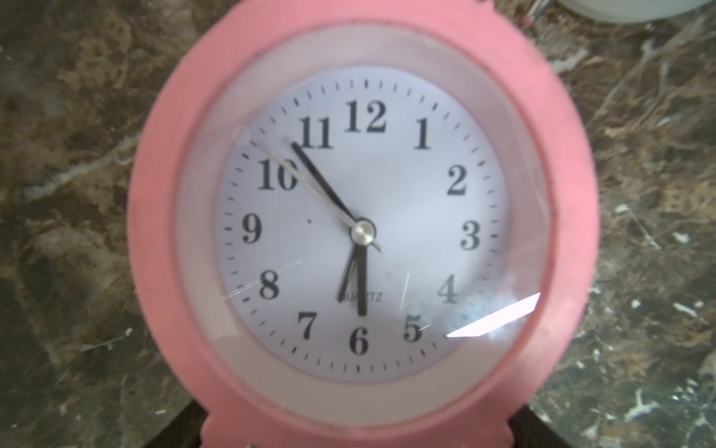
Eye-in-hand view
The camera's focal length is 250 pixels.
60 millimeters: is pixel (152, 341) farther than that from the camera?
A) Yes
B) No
A
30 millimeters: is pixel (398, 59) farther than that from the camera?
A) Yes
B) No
A
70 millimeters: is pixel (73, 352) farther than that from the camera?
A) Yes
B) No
A
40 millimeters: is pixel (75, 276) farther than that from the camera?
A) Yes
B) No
A
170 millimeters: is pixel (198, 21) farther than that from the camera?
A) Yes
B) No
B
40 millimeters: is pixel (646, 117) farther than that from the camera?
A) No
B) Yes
B
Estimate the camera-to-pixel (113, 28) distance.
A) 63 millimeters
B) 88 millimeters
B
